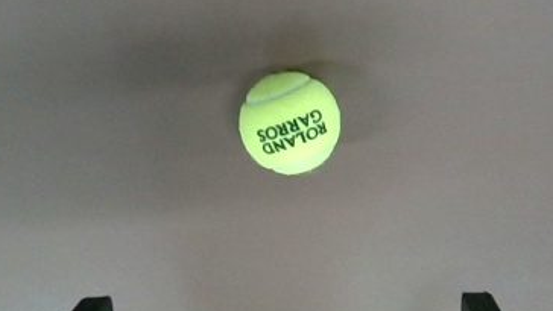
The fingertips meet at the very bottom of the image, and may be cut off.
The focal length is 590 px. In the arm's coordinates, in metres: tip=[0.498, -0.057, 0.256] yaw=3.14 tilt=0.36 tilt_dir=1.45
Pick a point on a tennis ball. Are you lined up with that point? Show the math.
Tennis ball: at (287, 114)
Where the gripper would land: (321, 8)
Error right in the image: about -0.019 m
Error up in the image: about -0.050 m
Image right, in the arm's axes = (cos(yaw), sin(yaw)) = (cos(3.14), sin(3.14)) = (-1.000, 0.002)
Image up, in the arm's axes = (-sin(yaw), cos(yaw)) = (-0.002, -1.000)
Move = error right * image right + error up * image up = -0.019 * (-1.000, 0.002) + (-0.050) * (-0.002, -1.000) = (0.019, 0.050) m
New position = tip + move = (0.498, -0.057) + (0.019, 0.050) = (0.517, -0.007) m
Distance to move = sqrt(0.019^2 + 0.050^2) = 0.053 m
Lined up (within 0.02 m)? 0.053 >= 0.02, so no
